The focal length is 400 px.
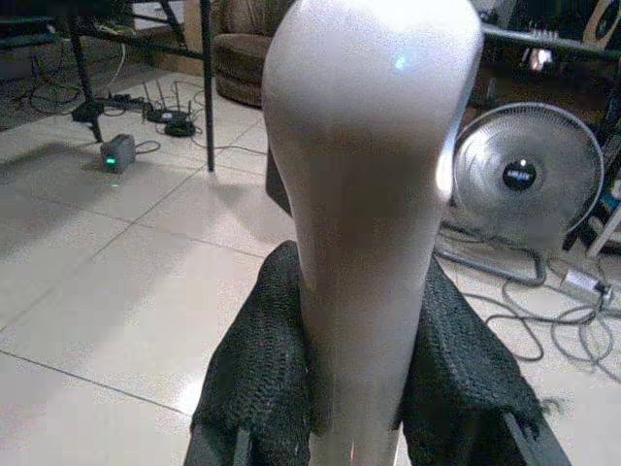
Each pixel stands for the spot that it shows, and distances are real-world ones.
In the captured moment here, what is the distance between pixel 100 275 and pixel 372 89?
1102 mm

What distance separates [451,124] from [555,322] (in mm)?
1191

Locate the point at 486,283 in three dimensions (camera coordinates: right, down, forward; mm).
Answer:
(501, 142, 1146)

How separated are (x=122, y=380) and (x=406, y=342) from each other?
0.89 metres

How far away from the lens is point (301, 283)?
6.3 cm

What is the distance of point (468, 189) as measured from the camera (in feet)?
3.81

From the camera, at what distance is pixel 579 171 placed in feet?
3.47

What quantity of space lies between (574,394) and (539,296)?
1.026 ft

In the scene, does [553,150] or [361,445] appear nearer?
[361,445]

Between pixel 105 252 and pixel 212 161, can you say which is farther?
pixel 212 161

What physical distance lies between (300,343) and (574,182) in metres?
1.24

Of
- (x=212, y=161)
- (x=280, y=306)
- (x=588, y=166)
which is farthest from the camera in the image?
(x=212, y=161)

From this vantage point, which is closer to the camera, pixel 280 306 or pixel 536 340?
pixel 280 306

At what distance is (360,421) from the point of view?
7.2 cm

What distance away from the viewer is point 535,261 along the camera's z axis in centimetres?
126.7

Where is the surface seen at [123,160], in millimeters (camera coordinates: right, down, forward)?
(-681, -267, 1423)

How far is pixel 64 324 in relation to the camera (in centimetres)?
88.4

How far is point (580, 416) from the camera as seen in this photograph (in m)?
0.84

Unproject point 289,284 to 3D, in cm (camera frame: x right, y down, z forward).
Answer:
(-0.4, 0.9, 6.9)

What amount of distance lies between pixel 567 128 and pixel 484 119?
0.684ft

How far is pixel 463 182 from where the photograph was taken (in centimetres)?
116.4

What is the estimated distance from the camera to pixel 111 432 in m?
0.72

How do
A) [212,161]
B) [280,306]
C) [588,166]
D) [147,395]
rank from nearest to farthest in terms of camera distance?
[280,306] → [147,395] → [588,166] → [212,161]
